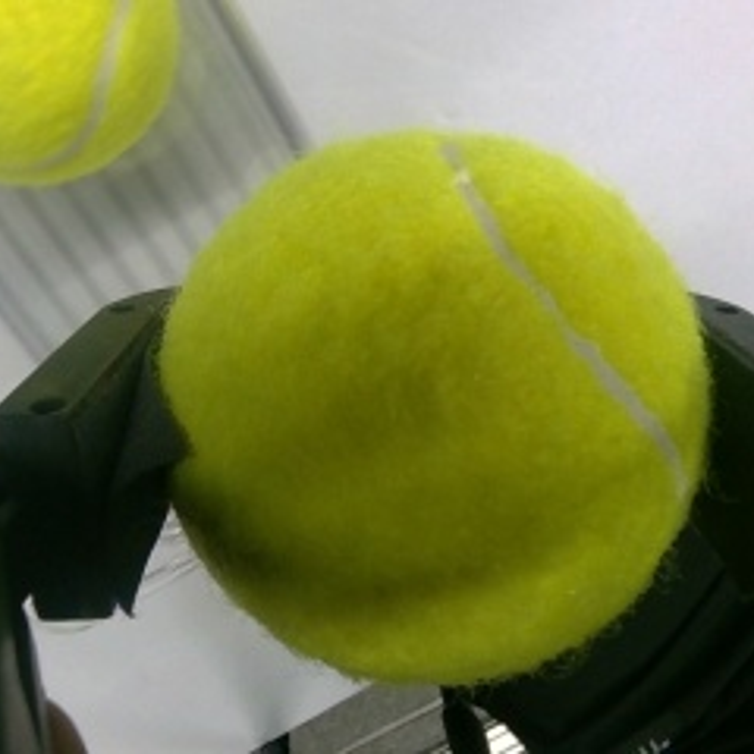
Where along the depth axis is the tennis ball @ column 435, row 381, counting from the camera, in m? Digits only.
0.068
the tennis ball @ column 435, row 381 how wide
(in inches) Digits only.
2.3
